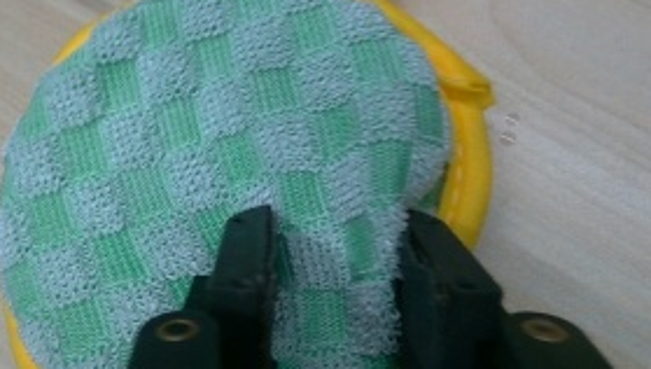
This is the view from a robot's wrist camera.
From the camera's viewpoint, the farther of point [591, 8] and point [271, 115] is point [591, 8].
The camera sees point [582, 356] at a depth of 6 centimetres.
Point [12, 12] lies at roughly 16 centimetres from the camera.
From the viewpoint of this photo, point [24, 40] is 16 centimetres away.
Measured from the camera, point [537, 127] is 13 centimetres away.
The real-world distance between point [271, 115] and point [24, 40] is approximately 11 centimetres.
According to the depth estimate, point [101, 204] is 9 centimetres from the camera.
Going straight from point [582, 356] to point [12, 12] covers 18 centimetres.
